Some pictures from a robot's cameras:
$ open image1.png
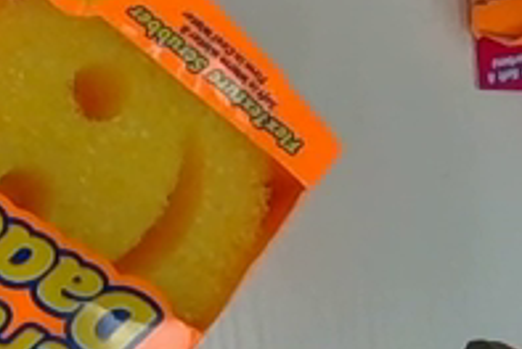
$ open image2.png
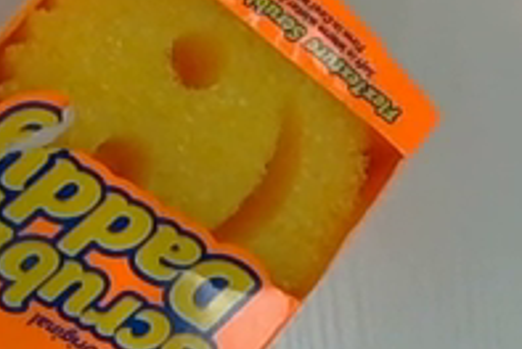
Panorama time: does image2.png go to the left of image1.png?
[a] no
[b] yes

[b] yes

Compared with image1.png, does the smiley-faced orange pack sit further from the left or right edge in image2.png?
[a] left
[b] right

[a] left

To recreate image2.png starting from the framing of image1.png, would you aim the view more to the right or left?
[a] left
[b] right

[a] left

